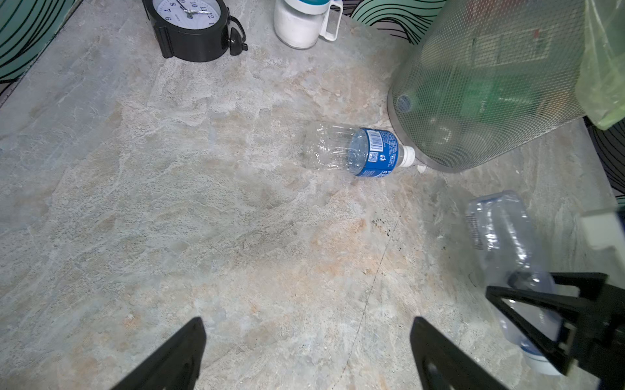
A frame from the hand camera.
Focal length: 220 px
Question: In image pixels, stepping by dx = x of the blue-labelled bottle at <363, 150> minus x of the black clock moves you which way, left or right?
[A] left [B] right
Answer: [B]

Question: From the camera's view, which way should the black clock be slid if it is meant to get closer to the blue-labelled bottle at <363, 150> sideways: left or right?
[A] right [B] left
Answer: [A]

